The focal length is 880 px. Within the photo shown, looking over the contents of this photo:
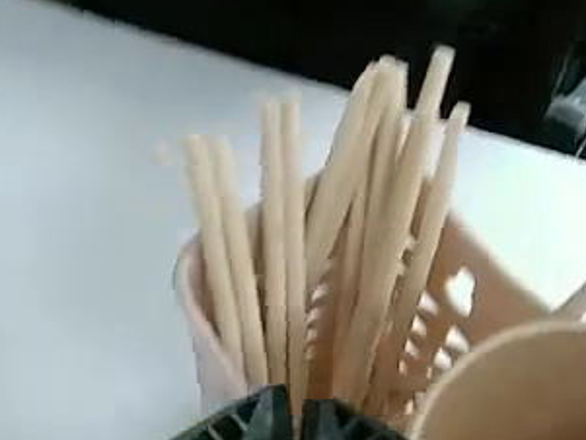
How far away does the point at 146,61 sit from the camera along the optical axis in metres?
0.444

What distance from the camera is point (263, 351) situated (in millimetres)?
210

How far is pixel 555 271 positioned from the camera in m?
0.395

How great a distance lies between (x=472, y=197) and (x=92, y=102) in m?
0.185

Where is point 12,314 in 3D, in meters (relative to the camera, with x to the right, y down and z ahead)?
(-0.115, 0.039, 0.367)

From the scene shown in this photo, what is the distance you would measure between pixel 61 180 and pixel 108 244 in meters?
0.040

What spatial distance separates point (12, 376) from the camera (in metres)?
0.352

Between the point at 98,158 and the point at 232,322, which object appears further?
the point at 98,158

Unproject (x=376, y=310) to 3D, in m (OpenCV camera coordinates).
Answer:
(0.022, 0.023, 0.224)

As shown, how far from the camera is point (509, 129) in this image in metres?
0.616

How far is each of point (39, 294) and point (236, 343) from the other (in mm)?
192

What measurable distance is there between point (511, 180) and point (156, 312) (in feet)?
0.588

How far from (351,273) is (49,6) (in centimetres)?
29.7

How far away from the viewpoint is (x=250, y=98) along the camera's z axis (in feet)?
1.428

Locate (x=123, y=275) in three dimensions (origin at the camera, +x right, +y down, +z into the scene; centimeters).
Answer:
(-7.2, 2.4, 37.9)

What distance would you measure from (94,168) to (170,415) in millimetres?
125

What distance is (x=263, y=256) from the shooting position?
0.696ft

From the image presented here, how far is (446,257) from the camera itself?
0.230 metres

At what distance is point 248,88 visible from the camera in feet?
1.441

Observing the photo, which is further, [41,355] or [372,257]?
[41,355]
